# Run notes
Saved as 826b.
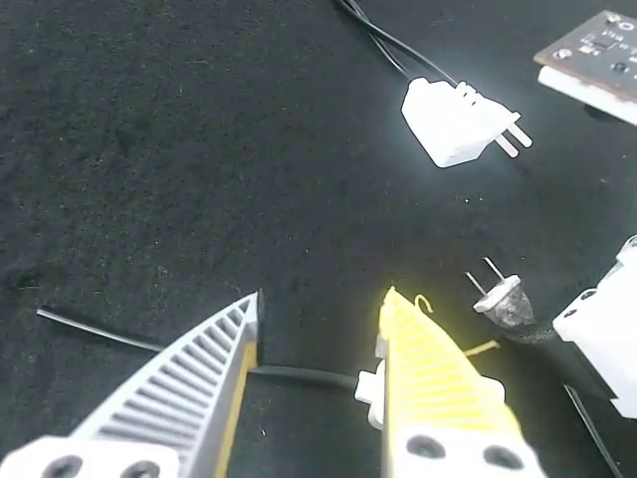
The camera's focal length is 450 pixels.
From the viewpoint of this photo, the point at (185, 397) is 86 millimetres away.
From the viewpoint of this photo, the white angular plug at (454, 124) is 245 millimetres away.
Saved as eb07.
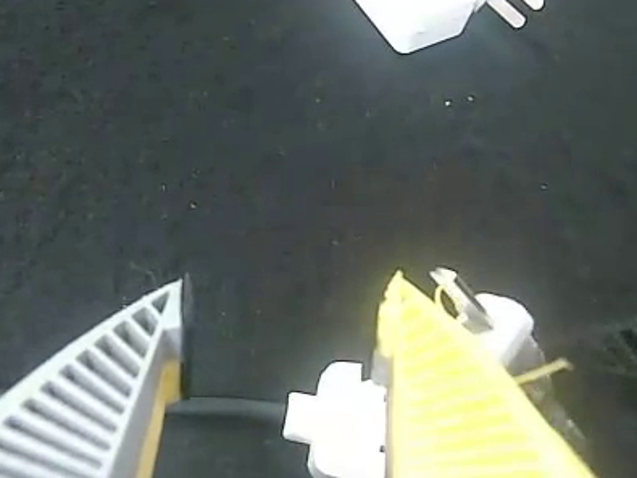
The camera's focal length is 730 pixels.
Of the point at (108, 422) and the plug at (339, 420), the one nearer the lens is the point at (108, 422).
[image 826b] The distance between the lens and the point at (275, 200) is 228 millimetres.
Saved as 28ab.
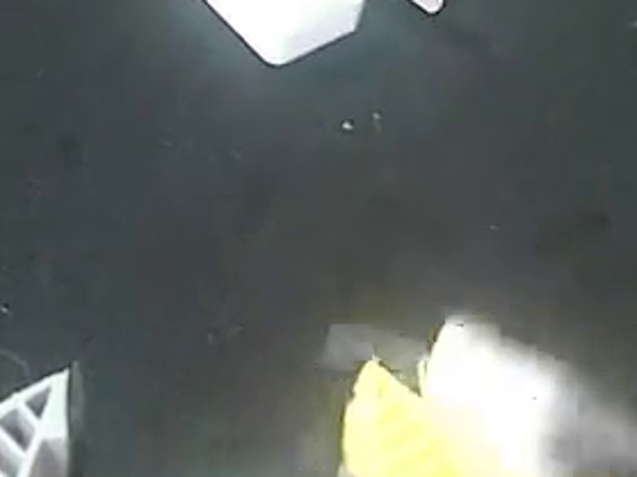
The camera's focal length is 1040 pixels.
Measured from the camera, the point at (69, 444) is 121 millimetres away.
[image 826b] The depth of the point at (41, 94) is 238 millimetres.
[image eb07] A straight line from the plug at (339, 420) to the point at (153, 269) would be 65 millimetres long.
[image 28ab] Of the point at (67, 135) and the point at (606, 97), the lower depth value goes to the point at (67, 135).
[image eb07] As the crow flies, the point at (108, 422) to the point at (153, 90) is 156 millimetres.
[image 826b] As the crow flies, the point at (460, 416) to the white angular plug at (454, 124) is 195 millimetres.
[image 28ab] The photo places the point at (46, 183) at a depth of 231 millimetres.
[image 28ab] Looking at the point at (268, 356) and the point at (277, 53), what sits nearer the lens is the point at (268, 356).
